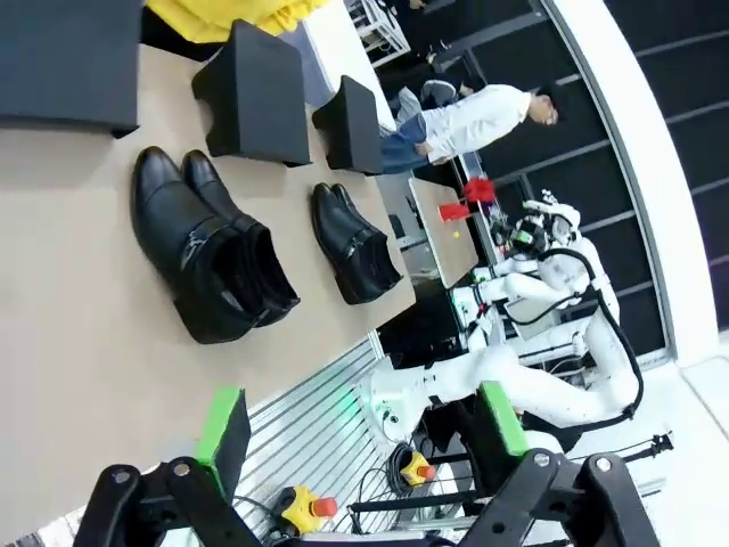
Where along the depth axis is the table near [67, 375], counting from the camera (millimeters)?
~323 millimeters
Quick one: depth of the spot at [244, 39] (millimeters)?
~586 millimeters
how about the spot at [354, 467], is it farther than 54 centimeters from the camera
yes
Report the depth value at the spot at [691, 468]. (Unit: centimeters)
~197.1 centimeters
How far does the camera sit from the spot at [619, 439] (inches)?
~109.6 inches
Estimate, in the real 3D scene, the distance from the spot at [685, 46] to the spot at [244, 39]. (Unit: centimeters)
~438.4 centimeters
